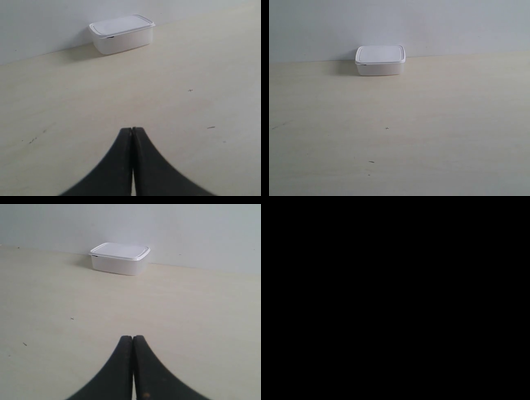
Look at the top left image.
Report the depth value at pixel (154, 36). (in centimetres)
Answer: 68.0 cm
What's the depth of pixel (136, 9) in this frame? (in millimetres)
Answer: 679 mm
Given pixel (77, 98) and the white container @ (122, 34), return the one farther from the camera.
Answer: The white container @ (122, 34)
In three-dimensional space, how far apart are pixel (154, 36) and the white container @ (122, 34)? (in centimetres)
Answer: 16.1 cm
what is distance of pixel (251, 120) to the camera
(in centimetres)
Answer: 34.9 cm
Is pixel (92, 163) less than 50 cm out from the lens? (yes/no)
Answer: Yes
